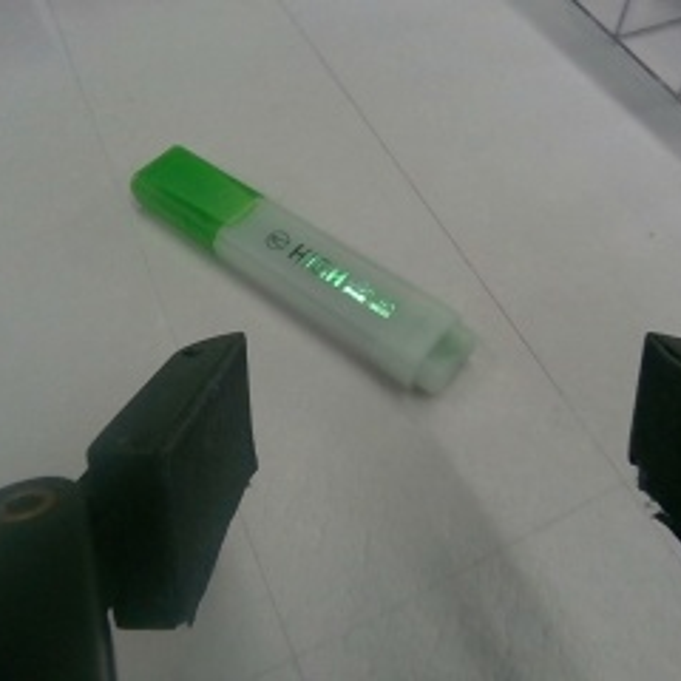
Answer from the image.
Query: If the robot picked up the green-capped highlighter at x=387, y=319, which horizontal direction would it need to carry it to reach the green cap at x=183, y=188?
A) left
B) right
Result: A) left
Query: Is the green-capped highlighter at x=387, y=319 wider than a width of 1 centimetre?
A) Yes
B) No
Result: A) Yes
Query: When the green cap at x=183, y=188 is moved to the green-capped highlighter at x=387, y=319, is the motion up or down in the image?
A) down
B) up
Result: A) down
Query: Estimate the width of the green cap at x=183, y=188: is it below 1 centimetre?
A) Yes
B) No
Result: B) No
